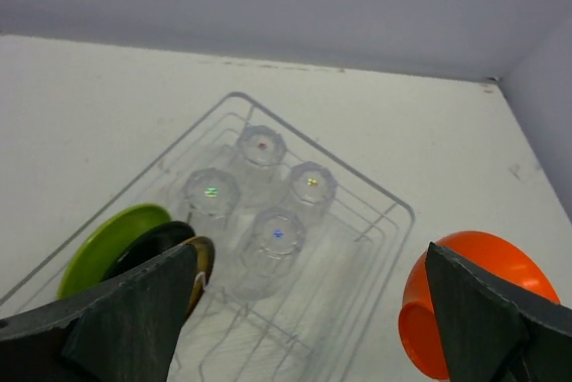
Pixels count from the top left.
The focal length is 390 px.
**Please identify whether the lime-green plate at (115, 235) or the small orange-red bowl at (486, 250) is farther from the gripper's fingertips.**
The lime-green plate.

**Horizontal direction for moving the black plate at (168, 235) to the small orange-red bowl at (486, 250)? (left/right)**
Right.

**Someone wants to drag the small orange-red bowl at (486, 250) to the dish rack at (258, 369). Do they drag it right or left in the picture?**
Left.

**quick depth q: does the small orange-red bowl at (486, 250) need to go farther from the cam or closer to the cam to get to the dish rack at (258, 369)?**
Farther.

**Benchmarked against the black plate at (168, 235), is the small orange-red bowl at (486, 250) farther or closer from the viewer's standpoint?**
Closer.

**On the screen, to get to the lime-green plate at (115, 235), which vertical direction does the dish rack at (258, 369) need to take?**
Up.

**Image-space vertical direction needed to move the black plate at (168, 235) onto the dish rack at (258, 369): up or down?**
Down.

